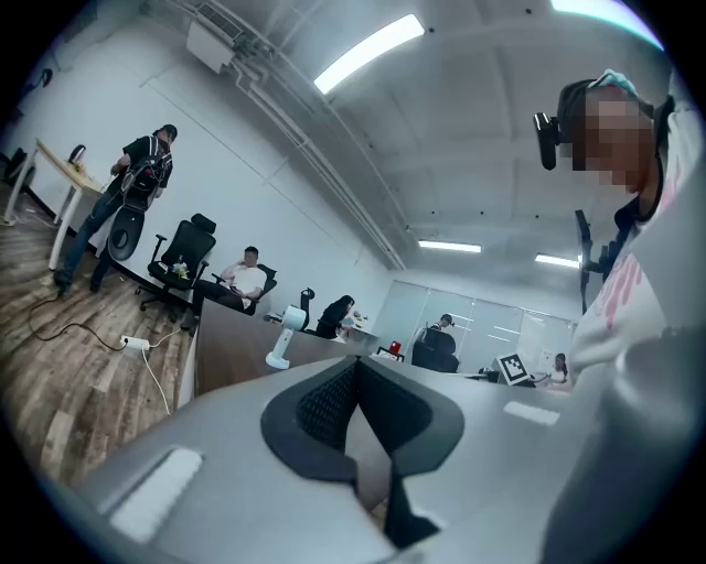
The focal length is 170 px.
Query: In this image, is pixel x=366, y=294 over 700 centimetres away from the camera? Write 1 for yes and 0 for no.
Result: 0
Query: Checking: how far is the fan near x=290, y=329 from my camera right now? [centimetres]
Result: Roughly 44.9 centimetres.
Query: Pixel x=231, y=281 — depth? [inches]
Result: It's 72.4 inches away.
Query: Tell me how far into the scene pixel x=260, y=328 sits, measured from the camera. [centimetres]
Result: About 63.5 centimetres.
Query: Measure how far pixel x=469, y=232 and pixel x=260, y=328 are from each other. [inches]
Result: About 164.2 inches, straight-line.
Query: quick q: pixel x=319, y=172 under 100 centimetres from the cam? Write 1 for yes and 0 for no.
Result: 0
